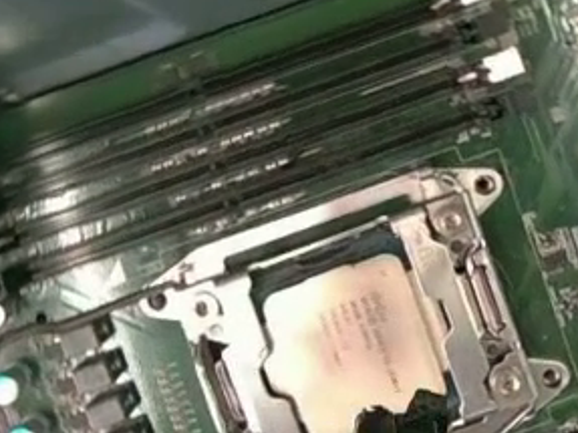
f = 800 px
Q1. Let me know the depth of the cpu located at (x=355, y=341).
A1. Approx. 21.5 centimetres

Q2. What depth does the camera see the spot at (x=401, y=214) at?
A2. Approx. 21.2 centimetres

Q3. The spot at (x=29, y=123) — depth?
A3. Approx. 22.2 centimetres

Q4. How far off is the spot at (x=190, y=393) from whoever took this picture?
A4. Approx. 22.9 centimetres

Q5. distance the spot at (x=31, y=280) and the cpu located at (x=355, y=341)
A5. Approx. 9.0 centimetres

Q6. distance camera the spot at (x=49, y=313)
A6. Approx. 22.9 centimetres

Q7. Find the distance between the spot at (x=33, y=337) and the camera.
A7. Approx. 23.0 centimetres

